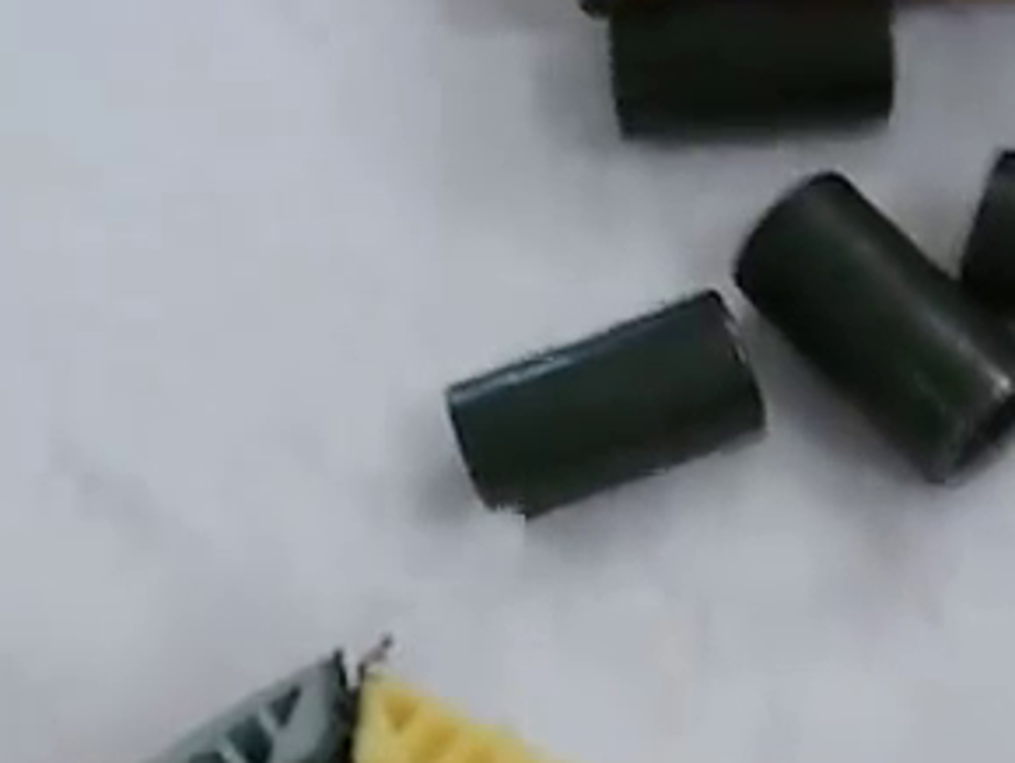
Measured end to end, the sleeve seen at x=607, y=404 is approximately 33 mm.
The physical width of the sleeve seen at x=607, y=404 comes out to 17 mm.
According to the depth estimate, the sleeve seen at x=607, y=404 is 177 mm from the camera.
